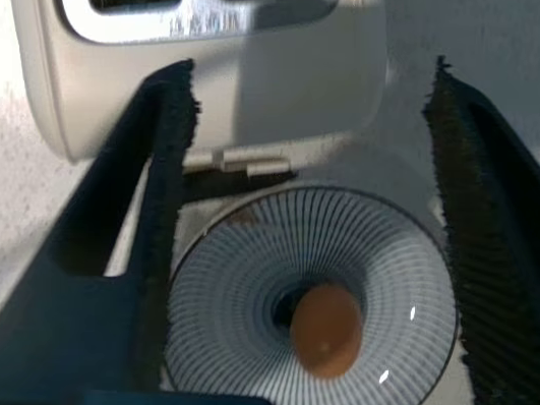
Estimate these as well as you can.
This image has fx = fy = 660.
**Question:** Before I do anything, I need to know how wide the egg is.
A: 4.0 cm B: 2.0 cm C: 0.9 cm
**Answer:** A

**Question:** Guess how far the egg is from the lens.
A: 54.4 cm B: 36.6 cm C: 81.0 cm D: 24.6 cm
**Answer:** B

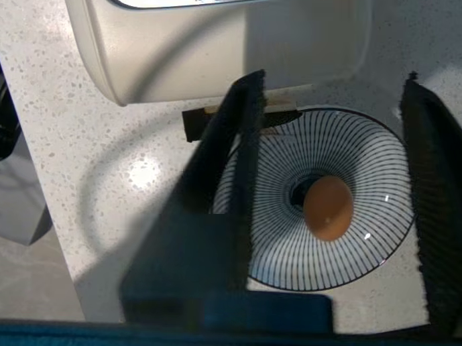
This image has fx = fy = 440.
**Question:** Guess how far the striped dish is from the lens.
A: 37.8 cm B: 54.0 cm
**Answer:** A

